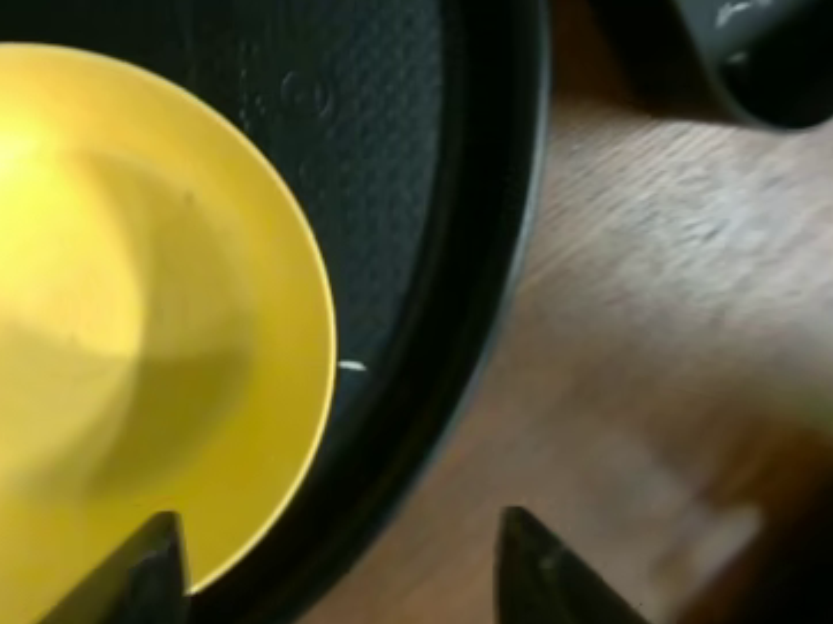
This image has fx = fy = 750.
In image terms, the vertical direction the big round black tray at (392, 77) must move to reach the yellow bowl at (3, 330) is down.
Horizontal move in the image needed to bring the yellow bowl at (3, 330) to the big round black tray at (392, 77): right.
